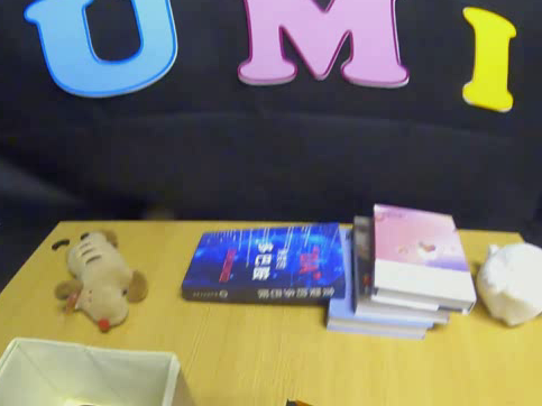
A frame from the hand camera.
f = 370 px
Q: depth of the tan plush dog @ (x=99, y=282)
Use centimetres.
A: 56.8 cm
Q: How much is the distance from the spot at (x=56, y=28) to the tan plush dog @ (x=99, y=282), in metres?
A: 0.643 m
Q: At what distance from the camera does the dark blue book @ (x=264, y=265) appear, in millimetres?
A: 620 mm
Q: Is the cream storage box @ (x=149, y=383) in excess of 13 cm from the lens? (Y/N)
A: Y
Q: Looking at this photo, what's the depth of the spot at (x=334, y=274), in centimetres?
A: 57.3 cm
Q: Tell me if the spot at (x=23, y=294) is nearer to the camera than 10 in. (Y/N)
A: N
